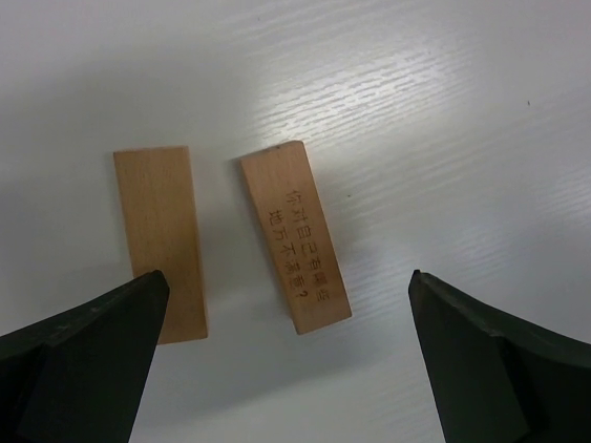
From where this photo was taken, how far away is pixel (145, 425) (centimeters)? 18.0
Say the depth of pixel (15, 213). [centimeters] 15.3
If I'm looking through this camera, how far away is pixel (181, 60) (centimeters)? 15.0
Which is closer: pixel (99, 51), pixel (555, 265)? pixel (99, 51)
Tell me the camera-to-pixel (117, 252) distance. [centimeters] 16.2
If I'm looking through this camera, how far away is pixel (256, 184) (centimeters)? 15.3
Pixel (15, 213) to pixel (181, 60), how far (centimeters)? 8.3
